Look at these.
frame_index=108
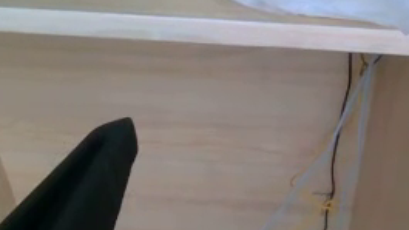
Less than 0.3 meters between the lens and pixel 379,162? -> No.
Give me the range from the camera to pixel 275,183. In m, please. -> 1.054 meters.
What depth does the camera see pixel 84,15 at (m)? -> 0.376 meters.
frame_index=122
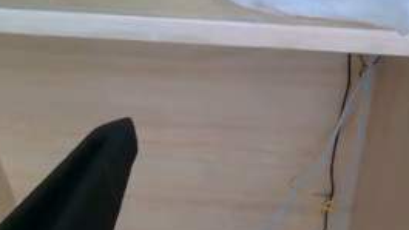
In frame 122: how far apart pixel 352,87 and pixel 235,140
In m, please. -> 0.260 meters.
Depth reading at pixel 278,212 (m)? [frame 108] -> 1.100 meters.
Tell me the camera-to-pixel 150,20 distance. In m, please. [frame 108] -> 0.369 meters.
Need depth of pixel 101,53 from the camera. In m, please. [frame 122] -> 0.964 meters.
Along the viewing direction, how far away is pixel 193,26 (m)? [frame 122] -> 0.366 meters.
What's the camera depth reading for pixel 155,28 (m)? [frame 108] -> 0.370 meters.
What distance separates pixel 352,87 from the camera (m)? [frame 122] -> 0.883 meters.
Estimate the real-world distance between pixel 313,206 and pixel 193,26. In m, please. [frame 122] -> 0.788 meters.
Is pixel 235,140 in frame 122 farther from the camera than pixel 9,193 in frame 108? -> No.
